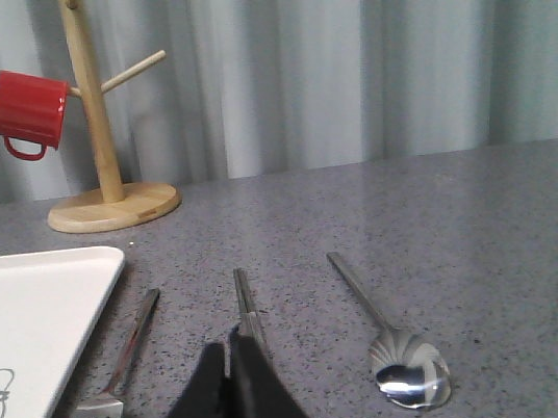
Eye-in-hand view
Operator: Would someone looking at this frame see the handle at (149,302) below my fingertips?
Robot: No
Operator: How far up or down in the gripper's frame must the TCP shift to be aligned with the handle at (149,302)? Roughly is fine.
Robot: 10 centimeters down
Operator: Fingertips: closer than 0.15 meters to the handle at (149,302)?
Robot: No
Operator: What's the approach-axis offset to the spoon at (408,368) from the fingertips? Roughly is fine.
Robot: 12 centimeters
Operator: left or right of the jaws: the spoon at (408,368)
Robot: Right
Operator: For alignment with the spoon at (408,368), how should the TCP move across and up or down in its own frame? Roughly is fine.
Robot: 9 centimeters right, 8 centimeters down
